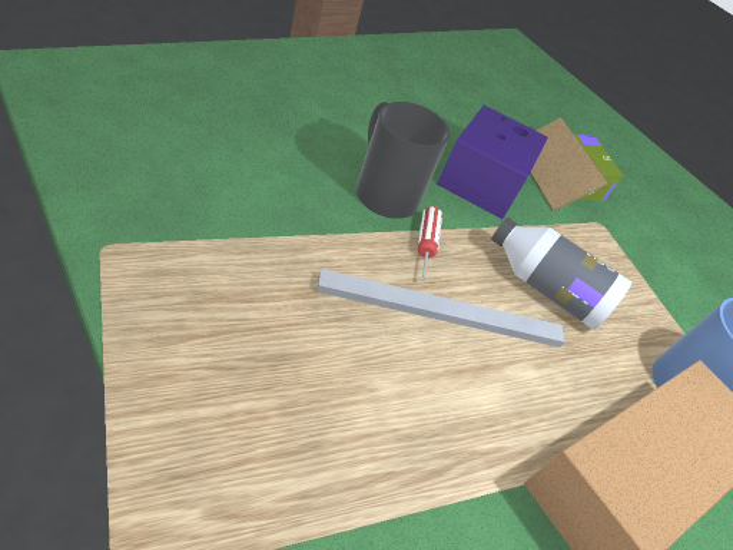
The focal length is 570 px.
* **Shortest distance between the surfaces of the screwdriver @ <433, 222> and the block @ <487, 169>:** 6.4 centimeters
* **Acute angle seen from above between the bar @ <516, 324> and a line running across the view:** 5°
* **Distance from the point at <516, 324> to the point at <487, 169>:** 19.3 centimeters
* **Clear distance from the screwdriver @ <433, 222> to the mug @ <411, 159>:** 0.9 centimeters
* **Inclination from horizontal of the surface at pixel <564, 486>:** 90°
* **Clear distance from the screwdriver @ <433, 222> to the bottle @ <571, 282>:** 5.5 centimeters
